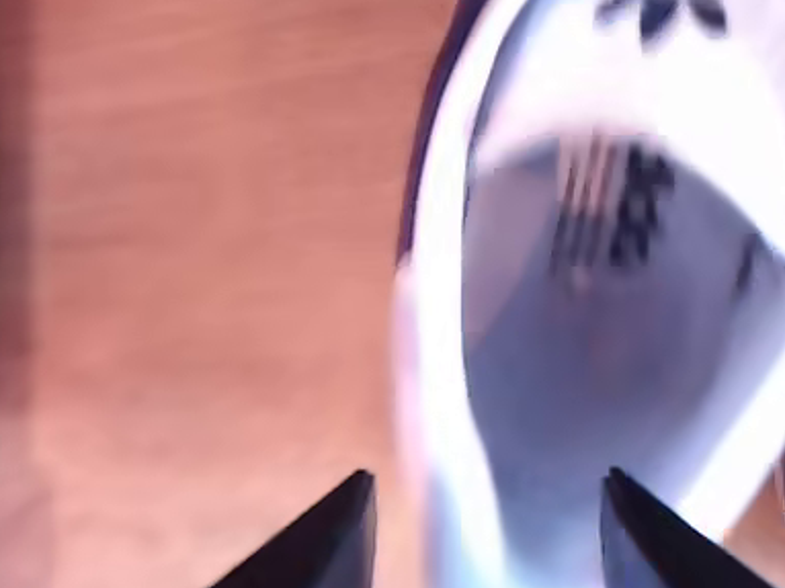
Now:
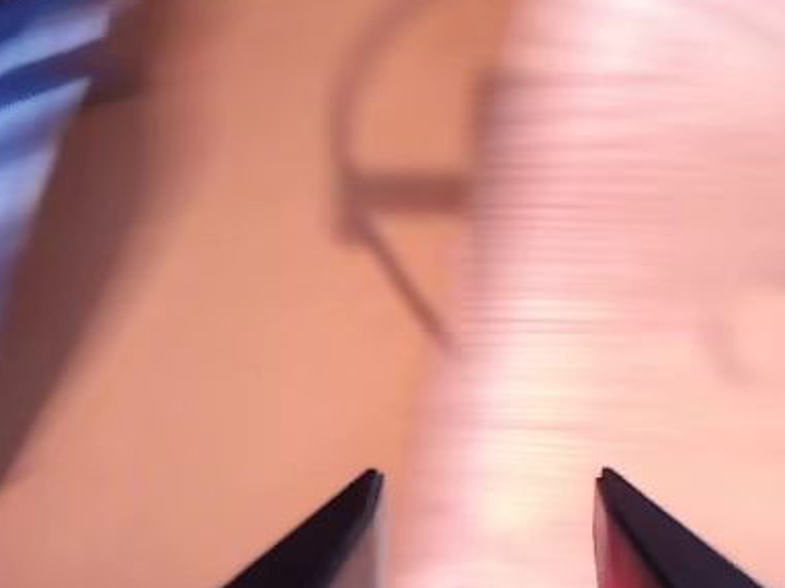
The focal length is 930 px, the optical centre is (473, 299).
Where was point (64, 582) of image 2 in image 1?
out of view
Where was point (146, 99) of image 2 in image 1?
out of view
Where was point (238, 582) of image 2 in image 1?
on the gripper
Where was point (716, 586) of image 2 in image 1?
on the gripper
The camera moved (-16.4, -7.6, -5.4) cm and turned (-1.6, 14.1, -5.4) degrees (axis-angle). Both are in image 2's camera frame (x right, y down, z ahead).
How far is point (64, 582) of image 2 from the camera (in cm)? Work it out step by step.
Same point in image 1: out of view, so can't triangulate
Estimated depth ≈ 27.2 cm
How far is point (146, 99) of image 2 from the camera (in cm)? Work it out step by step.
Same point in image 1: out of view, so can't triangulate
Estimated depth ≈ 25.4 cm
